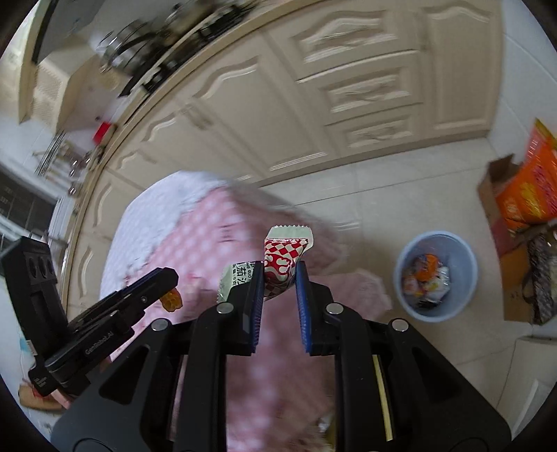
From where this photo was taken, how far away is the spot at (x=237, y=96)? In cm, please. -> 65.1 centimetres
From where this photo was taken, how far away is the spot at (x=349, y=350)? In cm, please. -> 5.6 centimetres
From where this photo was taken, how far away is the spot at (x=241, y=252)? In cm, please. -> 20.0 centimetres
From where this photo was taken, how far away is the spot at (x=339, y=204)? In cm, please. -> 95.3 centimetres
